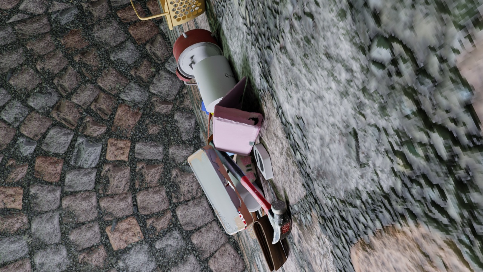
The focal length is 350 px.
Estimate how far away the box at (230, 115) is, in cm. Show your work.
Edge pixels: (246, 77), (230, 152)
Actual size parallel to the image plane ≈ 16.3 cm
Apparent size = √((246 − 230)² + (152 − 77)²) = 77 px
Distance = focal length × actual size / apparent size = 350 × 16.3 / 77 = 74.1 cm
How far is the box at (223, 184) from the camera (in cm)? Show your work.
Edge pixels: (198, 149), (242, 230)
Actual size parallel to the image plane ≈ 22.6 cm
Apparent size = √((242 − 198)² + (230 − 149)²) = 92 px
Distance = focal length × actual size / apparent size = 350 × 22.6 / 92 = 86.0 cm
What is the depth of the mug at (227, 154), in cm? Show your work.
Edge pixels: (207, 136), (231, 159)
Actual size parallel to the image plane ≈ 11.0 cm
Apparent size = √((231 − 207)² + (159 − 136)²) = 33 px
Distance = focal length × actual size / apparent size = 350 × 11.0 / 33 = 116.7 cm
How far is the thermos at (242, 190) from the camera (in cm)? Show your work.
Edge pixels: (229, 171), (251, 212)
Actual size parallel to the image plane ≈ 13.2 cm
Apparent size = √((251 − 229)² + (212 − 171)²) = 47 px
Distance = focal length × actual size / apparent size = 350 × 13.2 / 47 = 98.3 cm
